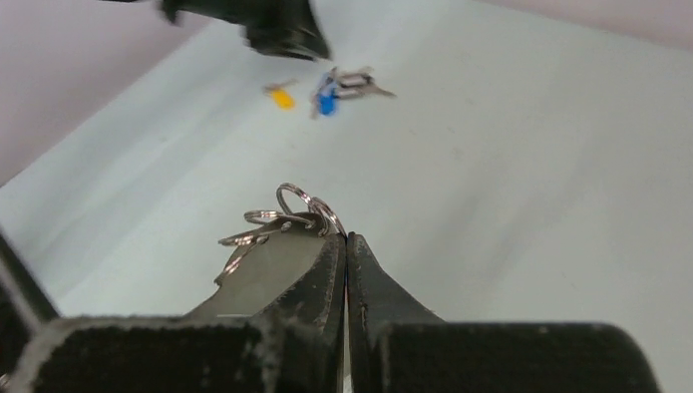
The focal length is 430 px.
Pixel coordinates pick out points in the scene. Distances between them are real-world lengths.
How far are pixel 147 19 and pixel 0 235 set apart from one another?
0.432 m

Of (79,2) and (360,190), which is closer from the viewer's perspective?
(360,190)

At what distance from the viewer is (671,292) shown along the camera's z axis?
37.1 centimetres

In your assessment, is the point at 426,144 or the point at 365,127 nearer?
the point at 426,144

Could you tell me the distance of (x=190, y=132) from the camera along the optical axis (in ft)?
2.067

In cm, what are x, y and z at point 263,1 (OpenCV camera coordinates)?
(-8.5, -20.1, 44.0)

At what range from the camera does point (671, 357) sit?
344 mm

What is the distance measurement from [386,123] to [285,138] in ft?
0.449

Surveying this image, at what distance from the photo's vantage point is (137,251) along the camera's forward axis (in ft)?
1.726

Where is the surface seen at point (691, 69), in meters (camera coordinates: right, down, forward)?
(0.409, -0.151, 0.500)

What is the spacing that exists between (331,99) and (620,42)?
38.5 centimetres

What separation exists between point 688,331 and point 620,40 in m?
0.380

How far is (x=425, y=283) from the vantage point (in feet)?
1.393

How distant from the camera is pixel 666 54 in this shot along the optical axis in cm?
52.1

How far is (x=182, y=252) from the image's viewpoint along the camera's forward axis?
51.1 cm

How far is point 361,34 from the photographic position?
674mm

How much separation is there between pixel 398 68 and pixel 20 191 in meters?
0.592

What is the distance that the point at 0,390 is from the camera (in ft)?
1.471

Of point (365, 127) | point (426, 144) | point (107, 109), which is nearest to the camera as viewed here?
point (426, 144)

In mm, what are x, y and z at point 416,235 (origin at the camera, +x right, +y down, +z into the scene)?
(74, 42, 456)

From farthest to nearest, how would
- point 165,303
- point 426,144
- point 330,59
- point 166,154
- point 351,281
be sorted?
point 330,59
point 166,154
point 426,144
point 165,303
point 351,281

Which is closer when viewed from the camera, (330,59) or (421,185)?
(421,185)

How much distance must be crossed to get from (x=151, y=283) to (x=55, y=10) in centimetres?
48.3
